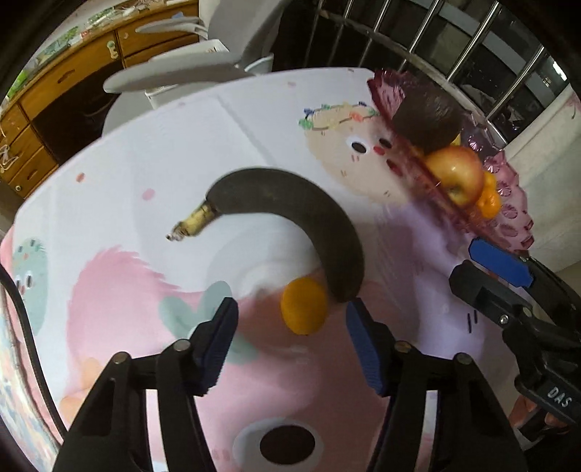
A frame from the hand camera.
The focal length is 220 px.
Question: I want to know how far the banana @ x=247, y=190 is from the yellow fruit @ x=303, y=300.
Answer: 3 in.

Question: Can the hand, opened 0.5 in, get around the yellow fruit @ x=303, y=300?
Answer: No.

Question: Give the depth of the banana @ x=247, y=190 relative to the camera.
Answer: 6 in.

